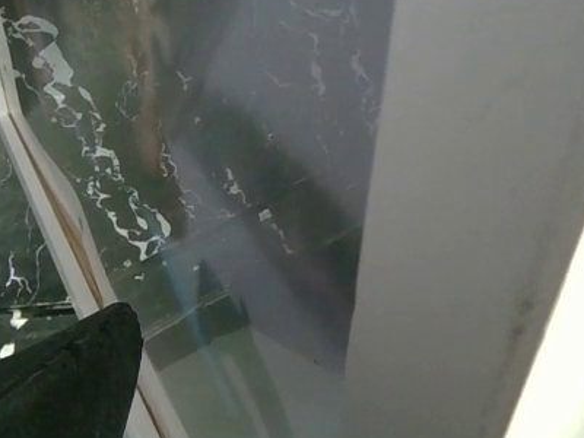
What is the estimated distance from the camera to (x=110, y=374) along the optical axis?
0.13m

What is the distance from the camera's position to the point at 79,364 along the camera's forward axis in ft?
0.39

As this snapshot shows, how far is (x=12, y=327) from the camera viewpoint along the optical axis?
54.4 cm

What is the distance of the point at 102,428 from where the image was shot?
12.8 cm

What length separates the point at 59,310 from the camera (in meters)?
0.57

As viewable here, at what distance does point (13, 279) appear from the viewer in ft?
1.72

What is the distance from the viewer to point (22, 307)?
1.774 ft

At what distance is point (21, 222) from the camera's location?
0.50m

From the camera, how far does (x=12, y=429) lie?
0.308 ft
